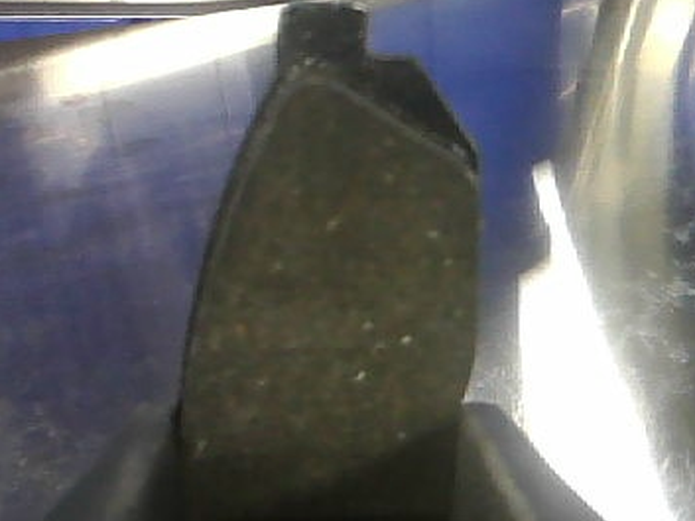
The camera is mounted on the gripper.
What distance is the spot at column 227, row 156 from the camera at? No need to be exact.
51 cm or so.

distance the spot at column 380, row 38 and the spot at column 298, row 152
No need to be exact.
Around 53 cm, point to point.

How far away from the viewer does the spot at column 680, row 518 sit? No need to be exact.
Roughly 37 cm from the viewpoint.

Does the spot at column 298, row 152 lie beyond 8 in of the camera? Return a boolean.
false

